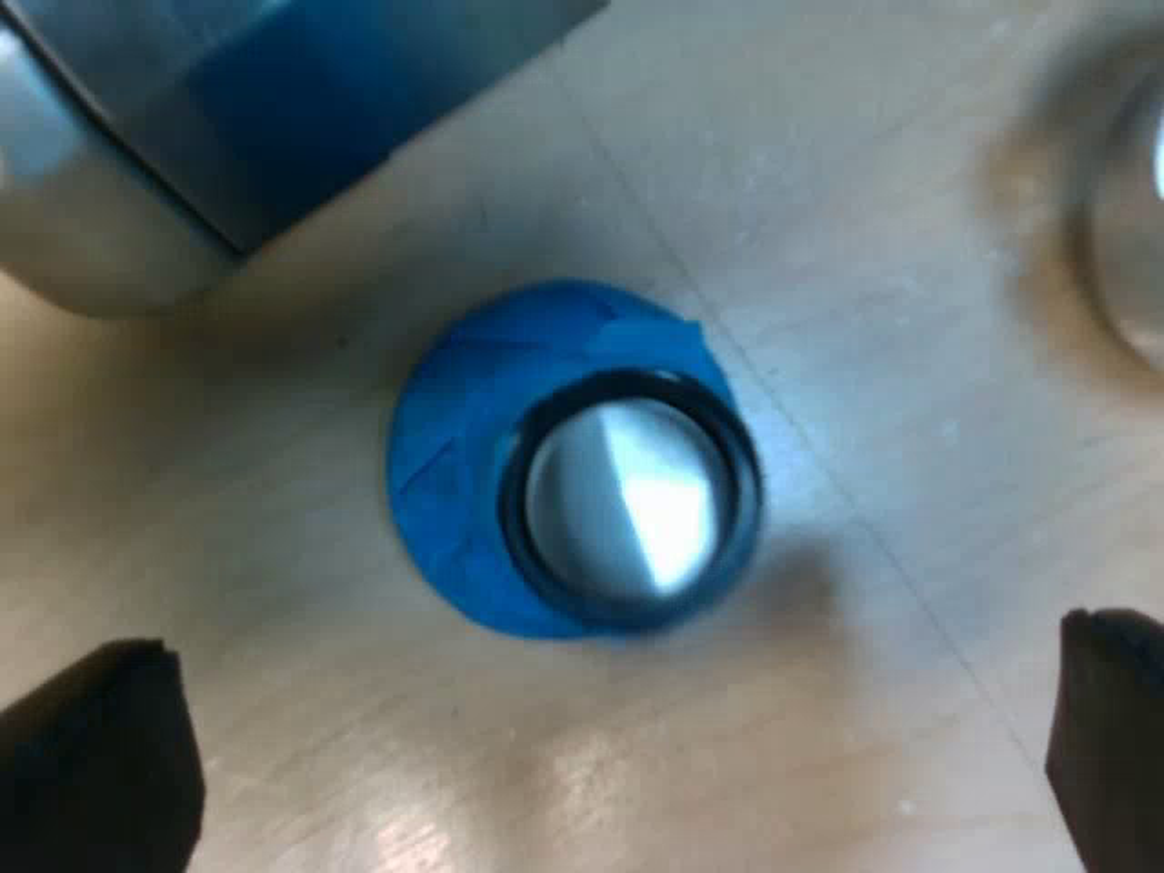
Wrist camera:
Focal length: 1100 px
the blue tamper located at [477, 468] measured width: 5.0 centimeters
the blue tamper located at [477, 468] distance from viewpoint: 14.8 centimeters
